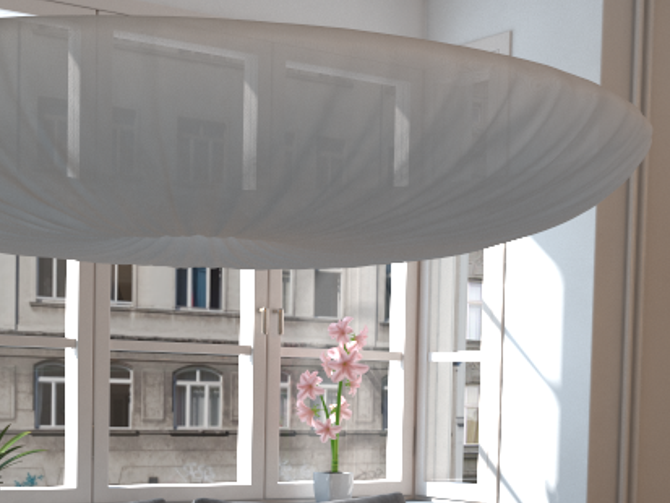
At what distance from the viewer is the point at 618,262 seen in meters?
4.96

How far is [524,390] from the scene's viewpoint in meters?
5.12

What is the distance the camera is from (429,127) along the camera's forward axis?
1858 mm

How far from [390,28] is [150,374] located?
48774mm

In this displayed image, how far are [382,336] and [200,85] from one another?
5280cm

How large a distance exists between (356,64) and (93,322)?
3.24 meters

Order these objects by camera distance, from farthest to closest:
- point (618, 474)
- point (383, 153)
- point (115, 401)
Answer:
1. point (115, 401)
2. point (618, 474)
3. point (383, 153)

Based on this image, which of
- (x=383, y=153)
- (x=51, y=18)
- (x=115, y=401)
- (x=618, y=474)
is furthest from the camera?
(x=115, y=401)

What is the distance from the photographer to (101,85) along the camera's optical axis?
5.74ft

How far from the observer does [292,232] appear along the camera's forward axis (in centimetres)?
215

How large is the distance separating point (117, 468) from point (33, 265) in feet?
26.8

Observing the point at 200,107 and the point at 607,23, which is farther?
the point at 607,23

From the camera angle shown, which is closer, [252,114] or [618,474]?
[252,114]

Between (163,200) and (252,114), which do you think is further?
(163,200)

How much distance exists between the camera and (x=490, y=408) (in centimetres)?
525

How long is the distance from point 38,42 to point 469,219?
28.6 inches

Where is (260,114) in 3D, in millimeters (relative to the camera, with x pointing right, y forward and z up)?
(-90, 1786, 162)

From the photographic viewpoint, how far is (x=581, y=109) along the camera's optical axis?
6.51 ft

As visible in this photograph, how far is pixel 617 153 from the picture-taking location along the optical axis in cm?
215

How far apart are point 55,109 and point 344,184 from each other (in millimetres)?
392

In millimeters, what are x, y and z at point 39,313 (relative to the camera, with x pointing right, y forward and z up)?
(-10993, 53712, -2327)

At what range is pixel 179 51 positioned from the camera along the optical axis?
1.73m

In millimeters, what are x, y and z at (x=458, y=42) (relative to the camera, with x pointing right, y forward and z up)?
(462, 5593, 768)
